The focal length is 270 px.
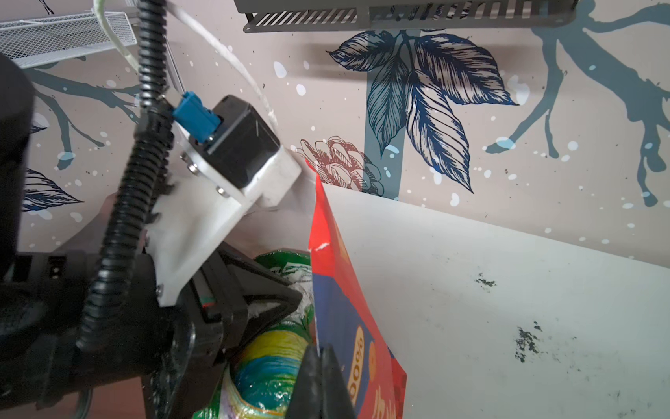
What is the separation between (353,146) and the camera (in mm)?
600

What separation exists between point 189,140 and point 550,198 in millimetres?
575

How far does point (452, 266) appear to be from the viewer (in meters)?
0.466

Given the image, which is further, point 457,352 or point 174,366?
point 457,352

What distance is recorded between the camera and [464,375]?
344 millimetres

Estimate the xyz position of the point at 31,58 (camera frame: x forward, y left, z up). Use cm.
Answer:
(43.8, 54.4, 25.3)

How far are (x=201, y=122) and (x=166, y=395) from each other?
11.3 centimetres

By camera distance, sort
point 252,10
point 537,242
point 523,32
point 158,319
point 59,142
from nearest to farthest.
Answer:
point 158,319 → point 252,10 → point 523,32 → point 537,242 → point 59,142

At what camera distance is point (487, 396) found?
326 millimetres

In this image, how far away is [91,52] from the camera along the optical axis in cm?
47.6

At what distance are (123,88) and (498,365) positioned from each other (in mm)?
902

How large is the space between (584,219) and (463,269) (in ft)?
0.744

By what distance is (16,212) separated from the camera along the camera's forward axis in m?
0.075

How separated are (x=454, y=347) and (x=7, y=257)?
16.70 inches

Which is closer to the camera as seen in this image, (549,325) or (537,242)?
(549,325)

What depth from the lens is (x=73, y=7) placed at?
0.505 meters

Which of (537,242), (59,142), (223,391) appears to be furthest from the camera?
(59,142)

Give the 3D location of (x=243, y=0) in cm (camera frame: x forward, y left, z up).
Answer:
(34.9, 12.5, 26.6)

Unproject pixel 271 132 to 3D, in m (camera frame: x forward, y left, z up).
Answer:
(0.124, 0.031, 0.034)

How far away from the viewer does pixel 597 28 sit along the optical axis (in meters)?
0.354

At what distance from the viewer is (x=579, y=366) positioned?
0.348 m

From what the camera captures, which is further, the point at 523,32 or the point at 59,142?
the point at 59,142

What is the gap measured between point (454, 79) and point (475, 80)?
31mm
